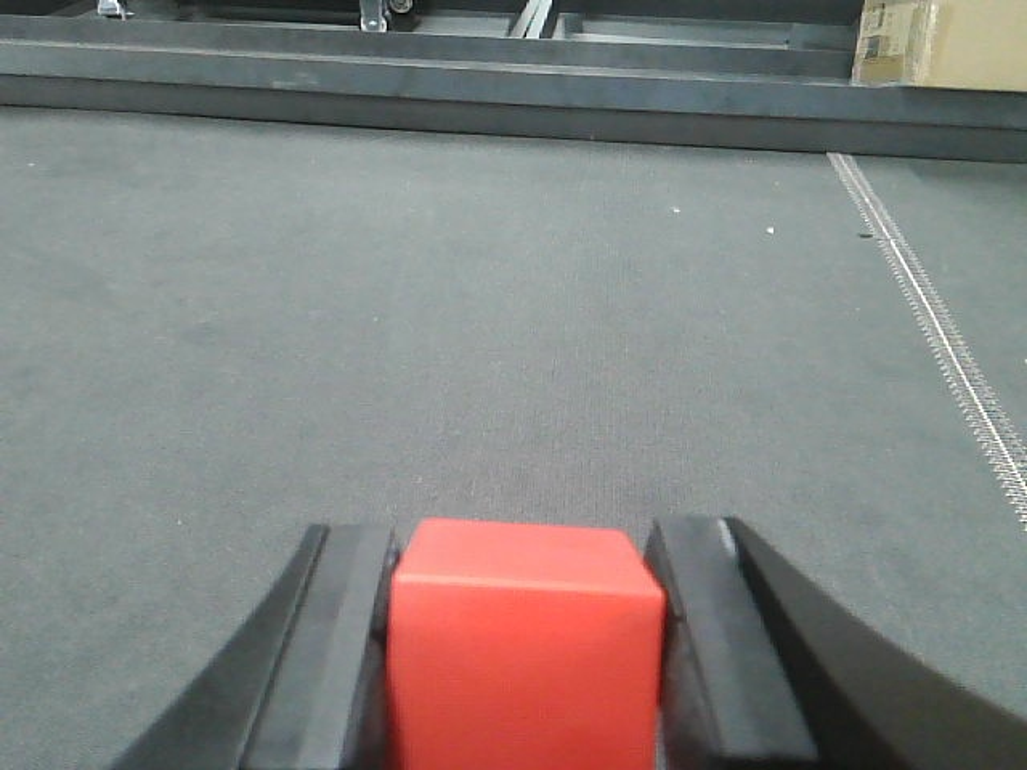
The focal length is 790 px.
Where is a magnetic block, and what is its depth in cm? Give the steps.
Location: (525, 626)
Edges: (389, 644), (660, 644)
Size in the image = 660 - 389 = 271 px
Actual size ≈ 3.2 cm
Distance = focal length × actual size / size in the image = 790 × 3.2 / 271 = 9.3 cm
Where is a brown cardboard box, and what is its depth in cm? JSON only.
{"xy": [939, 44], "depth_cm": 82.7}
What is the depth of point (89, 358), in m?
0.59
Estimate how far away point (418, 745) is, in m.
0.09
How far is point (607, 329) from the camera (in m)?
0.63
